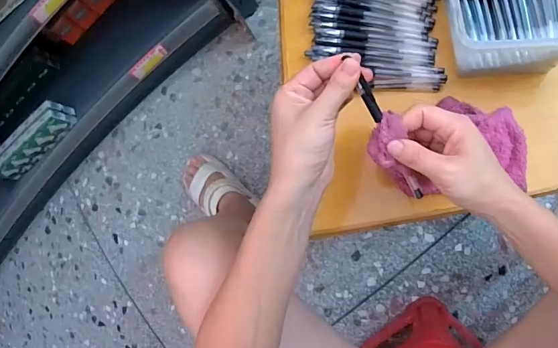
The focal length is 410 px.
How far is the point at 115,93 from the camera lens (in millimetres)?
848

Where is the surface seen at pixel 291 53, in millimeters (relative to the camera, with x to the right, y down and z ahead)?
(13, -147, 492)

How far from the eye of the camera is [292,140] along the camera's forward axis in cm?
32.4

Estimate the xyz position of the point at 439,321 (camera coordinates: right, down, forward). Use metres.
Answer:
(0.281, 0.277, 0.679)

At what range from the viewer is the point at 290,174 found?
1.070ft

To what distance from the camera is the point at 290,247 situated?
0.35m

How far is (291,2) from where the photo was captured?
502mm

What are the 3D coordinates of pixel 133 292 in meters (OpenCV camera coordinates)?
(-0.369, 0.288, 0.939)

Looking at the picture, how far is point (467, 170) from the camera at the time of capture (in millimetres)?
308

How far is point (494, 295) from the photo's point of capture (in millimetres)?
740

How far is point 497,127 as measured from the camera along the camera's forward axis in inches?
15.61

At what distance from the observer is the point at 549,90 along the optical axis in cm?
41.0
